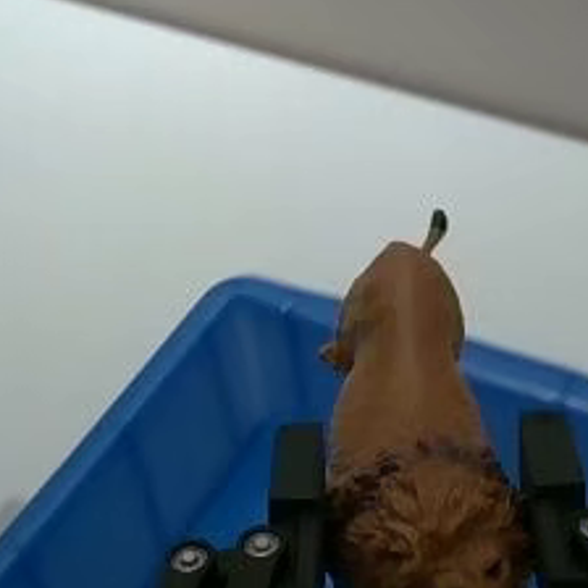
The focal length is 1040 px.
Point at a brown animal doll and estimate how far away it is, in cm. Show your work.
Pixel: (429, 549)
Endpoints: (328, 472), (483, 432)
Apparent size = sqrt((483 - 328)**2 + (472 - 432)**2) = 160 px
True size ~ 2.5 cm
Distance = focal length * true size / apparent size = 1040 * 2.5 / 160 = 16.2 cm
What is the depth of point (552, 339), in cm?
43.6
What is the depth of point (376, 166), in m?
0.53
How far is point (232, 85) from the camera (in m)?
0.59
